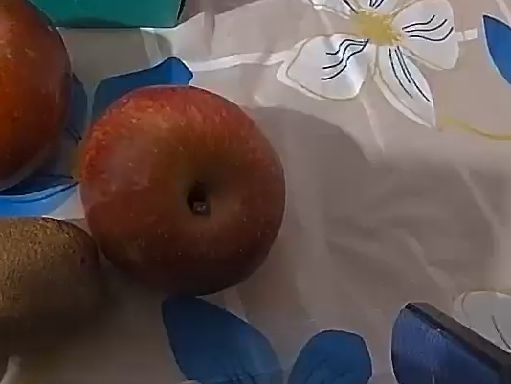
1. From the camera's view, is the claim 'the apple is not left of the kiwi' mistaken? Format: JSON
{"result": "no"}
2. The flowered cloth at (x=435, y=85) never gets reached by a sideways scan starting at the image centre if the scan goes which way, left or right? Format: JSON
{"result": "left"}
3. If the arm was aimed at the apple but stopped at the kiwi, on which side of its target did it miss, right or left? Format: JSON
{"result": "left"}
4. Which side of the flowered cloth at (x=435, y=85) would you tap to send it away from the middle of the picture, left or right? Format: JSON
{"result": "left"}
